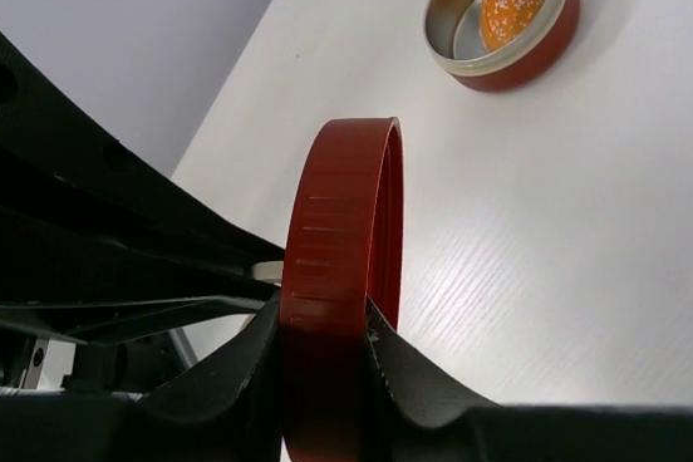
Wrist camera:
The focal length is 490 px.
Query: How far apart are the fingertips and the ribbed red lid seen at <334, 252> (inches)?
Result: About 1.6 inches.
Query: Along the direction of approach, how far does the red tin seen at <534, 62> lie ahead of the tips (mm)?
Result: About 256 millimetres.
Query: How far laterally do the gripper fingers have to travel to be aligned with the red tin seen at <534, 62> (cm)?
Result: Right: 15.7 centimetres.
